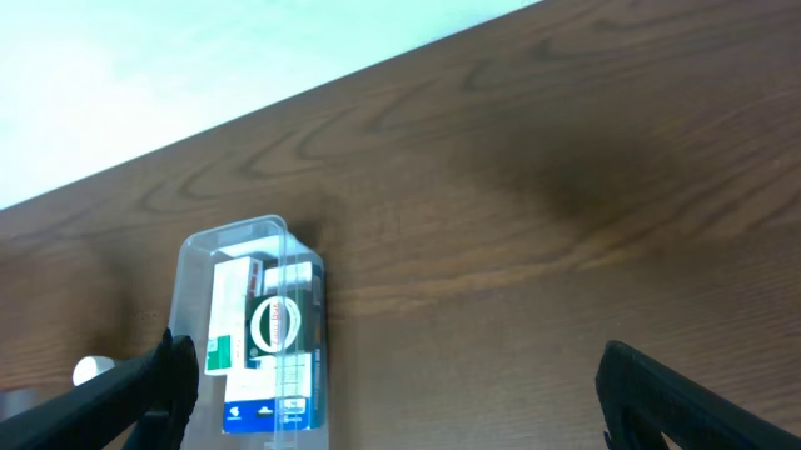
Would a move to the left bring the gripper in line with the container at (257,238)? Yes or no?
yes

Depth reading at the container at (257,238)? Use centimeters.
43.2

